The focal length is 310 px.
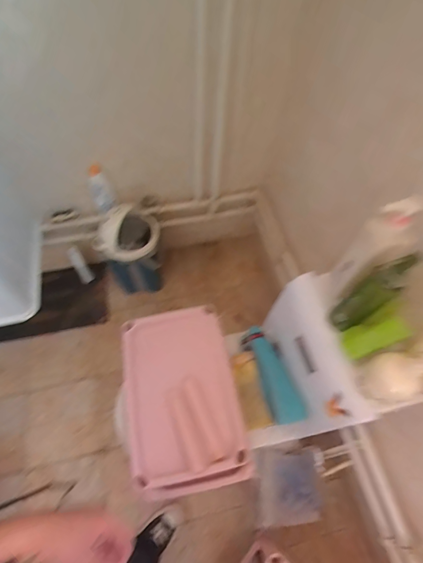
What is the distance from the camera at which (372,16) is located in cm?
81.8

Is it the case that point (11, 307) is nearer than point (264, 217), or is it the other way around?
point (11, 307)

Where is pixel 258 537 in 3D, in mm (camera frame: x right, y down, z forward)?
(155, 852, 1019)

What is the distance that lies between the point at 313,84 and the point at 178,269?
3.040 feet

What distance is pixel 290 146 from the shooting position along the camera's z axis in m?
1.145

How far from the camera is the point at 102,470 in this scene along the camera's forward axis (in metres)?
1.165

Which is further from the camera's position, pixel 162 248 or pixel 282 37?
pixel 162 248

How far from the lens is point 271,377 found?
0.829m

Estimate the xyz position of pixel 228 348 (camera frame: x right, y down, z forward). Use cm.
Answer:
(5.3, 20.7, 94.6)

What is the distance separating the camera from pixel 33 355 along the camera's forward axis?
4.393ft

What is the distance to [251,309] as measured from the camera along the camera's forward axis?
4.750ft

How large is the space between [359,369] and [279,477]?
0.623 m

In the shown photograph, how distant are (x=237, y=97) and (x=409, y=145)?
0.566 m

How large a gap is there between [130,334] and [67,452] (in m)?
0.644

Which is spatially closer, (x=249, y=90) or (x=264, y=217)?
(x=249, y=90)

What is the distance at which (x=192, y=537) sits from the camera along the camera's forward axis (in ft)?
3.519

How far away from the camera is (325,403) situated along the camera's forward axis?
2.199 ft

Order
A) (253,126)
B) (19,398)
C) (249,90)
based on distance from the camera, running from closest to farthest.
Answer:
1. (249,90)
2. (253,126)
3. (19,398)

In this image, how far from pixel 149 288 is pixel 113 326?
0.869 ft

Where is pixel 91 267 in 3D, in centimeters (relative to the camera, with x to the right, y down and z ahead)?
(-58.9, -7.1, 150.6)

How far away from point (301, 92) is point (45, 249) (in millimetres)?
1145

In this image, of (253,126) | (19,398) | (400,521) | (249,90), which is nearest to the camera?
(400,521)

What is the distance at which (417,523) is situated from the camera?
75.9 cm
